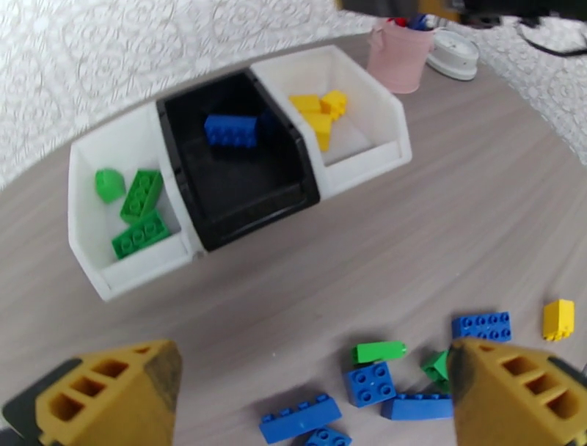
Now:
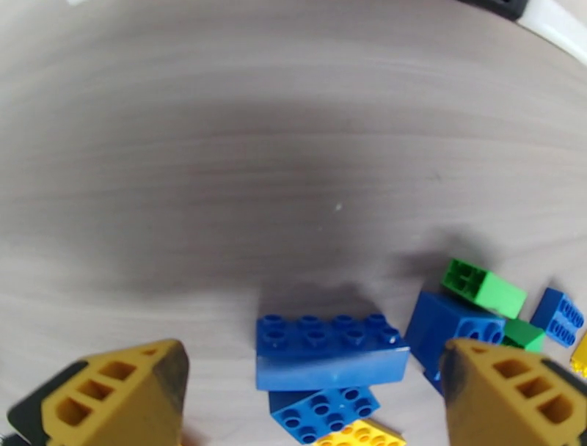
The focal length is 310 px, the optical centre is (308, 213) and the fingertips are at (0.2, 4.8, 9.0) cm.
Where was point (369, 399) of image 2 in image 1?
[341, 436]
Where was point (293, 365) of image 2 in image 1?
[278, 426]
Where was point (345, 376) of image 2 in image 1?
[307, 423]
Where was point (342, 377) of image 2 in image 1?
[306, 424]
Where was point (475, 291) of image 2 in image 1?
[357, 357]
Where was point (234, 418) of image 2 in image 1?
out of view
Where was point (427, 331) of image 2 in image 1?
[349, 388]
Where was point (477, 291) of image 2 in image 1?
[357, 357]
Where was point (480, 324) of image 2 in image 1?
[365, 371]
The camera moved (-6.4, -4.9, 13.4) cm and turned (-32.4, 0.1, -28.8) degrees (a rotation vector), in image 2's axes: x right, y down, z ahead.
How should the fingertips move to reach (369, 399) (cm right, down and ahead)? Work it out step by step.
Same point in image 1: (341, 436)
Lens distortion: too large to triangulate
Depth by eye ≈ 12.9 cm
Right of the camera ≈ 3.0 cm
Down from the camera ≈ 9.3 cm
Offset = (right, down, depth) − fingertips = (3.0, 9.3, 12.9) − (0.2, 4.8, 9.0) = (2.8, 4.5, 3.9) cm
If I closed now, would that point be between the fingertips? no
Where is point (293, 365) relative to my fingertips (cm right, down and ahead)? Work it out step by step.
Same point in image 1: (278, 426)
Lens distortion: too large to triangulate
Depth by eye ≈ 10.8 cm
Right of the camera ≈ -0.6 cm
Down from the camera ≈ 5.9 cm
Offset = (right, down, depth) − fingertips = (-0.6, 5.9, 10.8) − (0.2, 4.8, 9.0) = (-0.8, 1.1, 1.8) cm
If I closed now, would that point be between the fingertips? maybe
